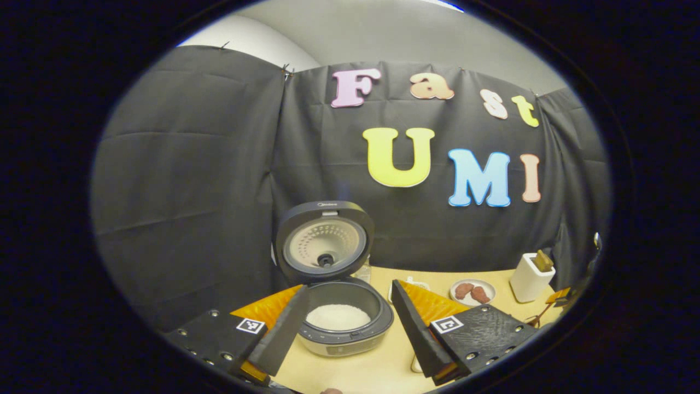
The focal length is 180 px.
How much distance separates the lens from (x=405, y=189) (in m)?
0.80

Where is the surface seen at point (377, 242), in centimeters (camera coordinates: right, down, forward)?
(12.5, 23.3, 85.6)

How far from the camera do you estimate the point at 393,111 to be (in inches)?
30.28

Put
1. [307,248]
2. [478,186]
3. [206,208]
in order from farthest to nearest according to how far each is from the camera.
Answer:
[478,186], [206,208], [307,248]

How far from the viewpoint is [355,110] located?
82.2cm

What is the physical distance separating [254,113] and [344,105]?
52.6 cm

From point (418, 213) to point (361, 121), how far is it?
1.976 feet

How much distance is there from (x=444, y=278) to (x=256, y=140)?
1.27 metres

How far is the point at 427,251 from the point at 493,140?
0.76 meters

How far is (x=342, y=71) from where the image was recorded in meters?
0.79

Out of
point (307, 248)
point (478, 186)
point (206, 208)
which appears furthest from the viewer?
point (478, 186)

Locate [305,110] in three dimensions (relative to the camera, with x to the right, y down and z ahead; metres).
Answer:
(-0.277, -0.610, 0.874)

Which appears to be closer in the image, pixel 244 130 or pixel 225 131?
pixel 225 131

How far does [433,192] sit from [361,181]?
14.16 inches

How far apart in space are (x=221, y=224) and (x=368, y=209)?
28.79 inches

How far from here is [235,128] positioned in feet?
2.24

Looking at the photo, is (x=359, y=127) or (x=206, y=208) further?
(x=359, y=127)

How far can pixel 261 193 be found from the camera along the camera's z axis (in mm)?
874

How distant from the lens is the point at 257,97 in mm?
758

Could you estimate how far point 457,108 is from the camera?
2.196ft

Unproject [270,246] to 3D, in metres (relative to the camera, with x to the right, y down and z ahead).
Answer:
(-0.483, 0.299, 0.912)

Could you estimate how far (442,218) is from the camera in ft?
2.53
